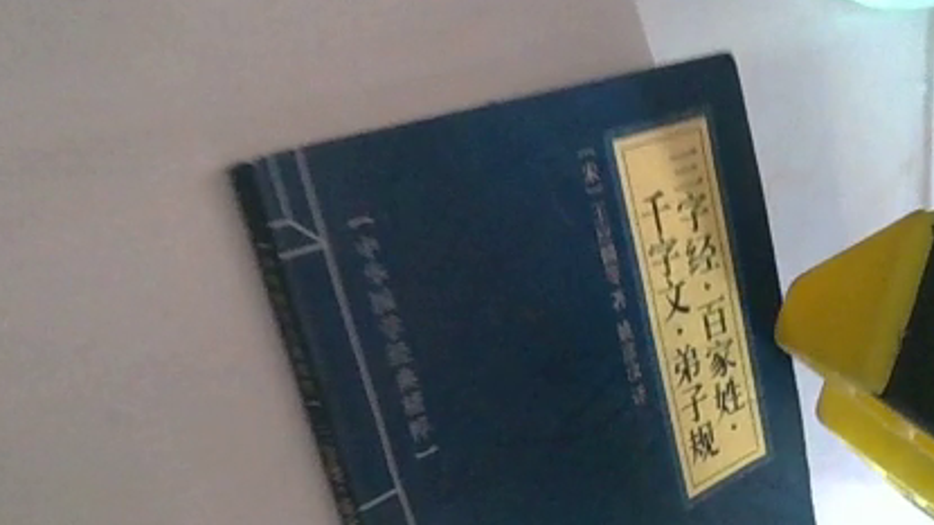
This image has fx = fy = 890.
Is the yellow label at <665, 165> closer to the image's right edge than to its left edge? -> yes
In a per-half count of items, which half's total, left or right, does the yellow label at <665, 165> not add to? -> left
